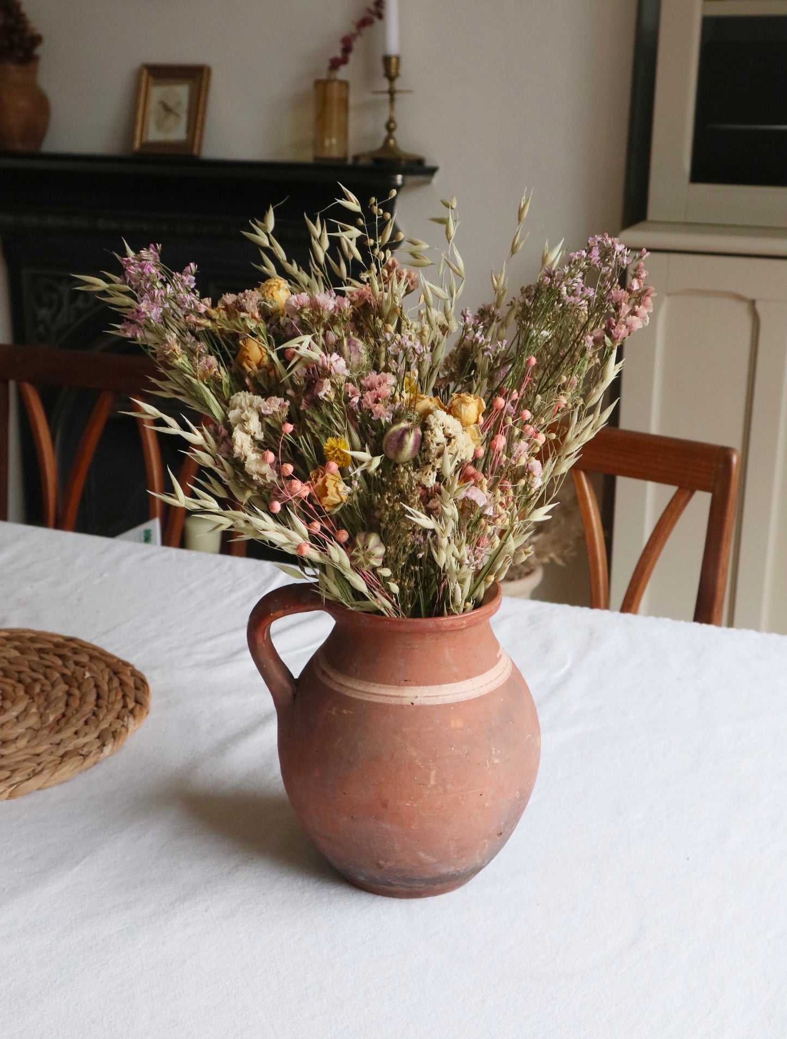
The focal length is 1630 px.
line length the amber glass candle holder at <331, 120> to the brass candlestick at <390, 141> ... 0.10 m
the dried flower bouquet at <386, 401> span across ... 0.34 m
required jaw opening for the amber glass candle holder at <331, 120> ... 0.05 m
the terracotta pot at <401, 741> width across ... 0.20 m
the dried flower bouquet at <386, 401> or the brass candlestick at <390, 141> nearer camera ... the dried flower bouquet
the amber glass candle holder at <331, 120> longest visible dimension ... 0.13 m
